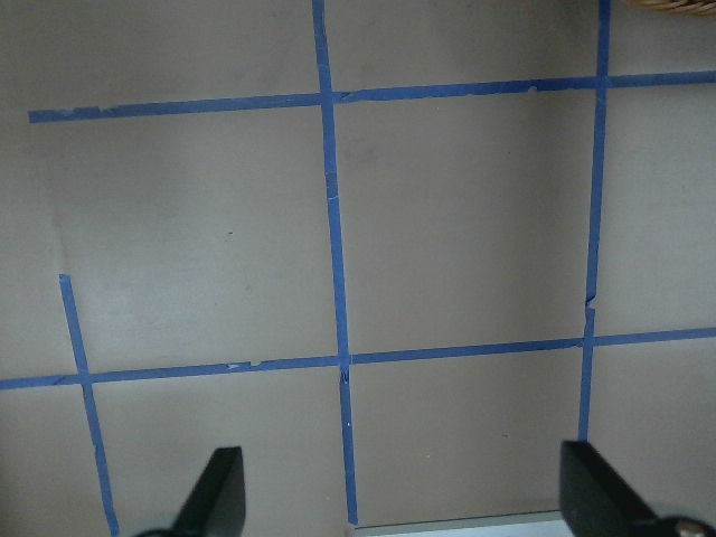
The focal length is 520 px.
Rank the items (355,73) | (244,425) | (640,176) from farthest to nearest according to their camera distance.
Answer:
(244,425), (640,176), (355,73)

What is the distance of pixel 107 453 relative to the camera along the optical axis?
514mm

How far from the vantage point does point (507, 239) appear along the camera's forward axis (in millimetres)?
478

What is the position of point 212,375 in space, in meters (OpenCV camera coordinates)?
(-0.142, 0.102, 0.498)

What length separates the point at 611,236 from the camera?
482mm

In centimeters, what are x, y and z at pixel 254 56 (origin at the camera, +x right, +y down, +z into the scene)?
(-8.7, -17.5, 43.0)

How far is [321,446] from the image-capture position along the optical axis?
0.522 meters

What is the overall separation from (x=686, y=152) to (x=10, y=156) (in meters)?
0.591

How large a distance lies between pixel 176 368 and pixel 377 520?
26.2cm

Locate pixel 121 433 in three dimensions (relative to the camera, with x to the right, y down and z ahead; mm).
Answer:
(-234, 162, 509)

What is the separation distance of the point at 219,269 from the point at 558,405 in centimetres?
35.8

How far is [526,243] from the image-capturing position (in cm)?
48.0

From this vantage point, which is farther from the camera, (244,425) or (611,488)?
(244,425)

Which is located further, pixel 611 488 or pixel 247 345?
pixel 247 345

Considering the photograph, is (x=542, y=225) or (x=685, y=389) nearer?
(x=542, y=225)

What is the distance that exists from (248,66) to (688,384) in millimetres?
519

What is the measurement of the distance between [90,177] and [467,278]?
0.346 metres

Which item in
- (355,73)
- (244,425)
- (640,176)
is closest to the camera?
(355,73)

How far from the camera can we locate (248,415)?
51.0cm

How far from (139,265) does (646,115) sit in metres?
0.469

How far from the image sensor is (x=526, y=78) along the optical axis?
0.444m

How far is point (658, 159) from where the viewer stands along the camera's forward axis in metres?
0.466

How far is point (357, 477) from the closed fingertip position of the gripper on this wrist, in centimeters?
40.4

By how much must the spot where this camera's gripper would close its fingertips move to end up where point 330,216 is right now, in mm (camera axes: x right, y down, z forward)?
(-38, -104, 305)

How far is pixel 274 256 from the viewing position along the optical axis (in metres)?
0.472

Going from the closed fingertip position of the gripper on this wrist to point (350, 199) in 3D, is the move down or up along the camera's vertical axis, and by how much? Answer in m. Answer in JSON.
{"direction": "up", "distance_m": 0.119}

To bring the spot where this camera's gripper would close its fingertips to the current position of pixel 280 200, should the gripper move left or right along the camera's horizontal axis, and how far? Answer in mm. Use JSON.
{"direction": "left", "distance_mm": 83}
